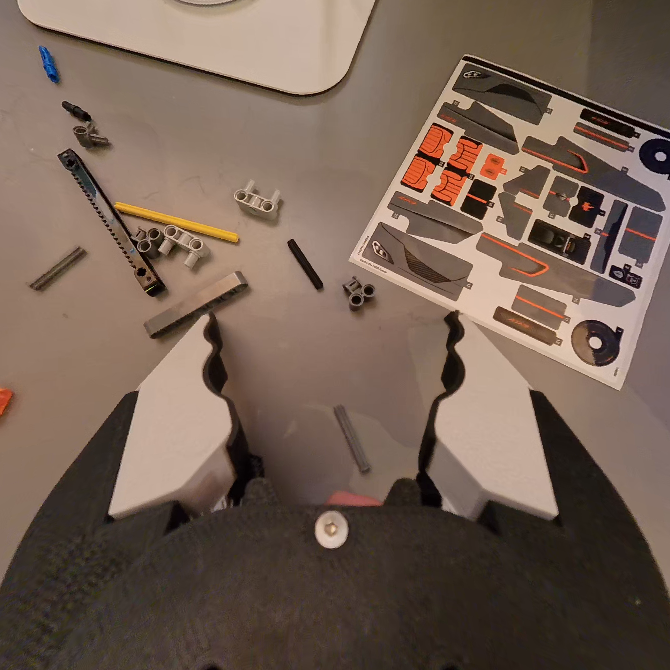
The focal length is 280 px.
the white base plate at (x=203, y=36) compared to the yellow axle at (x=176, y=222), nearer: The yellow axle
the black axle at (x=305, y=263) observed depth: 150 millimetres
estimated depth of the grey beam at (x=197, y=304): 142 millimetres
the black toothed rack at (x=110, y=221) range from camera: 151 millimetres
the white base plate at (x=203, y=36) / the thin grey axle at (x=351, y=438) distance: 262 millimetres
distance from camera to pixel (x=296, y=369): 144 millimetres
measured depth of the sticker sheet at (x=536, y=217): 159 millimetres
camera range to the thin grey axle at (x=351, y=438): 133 millimetres
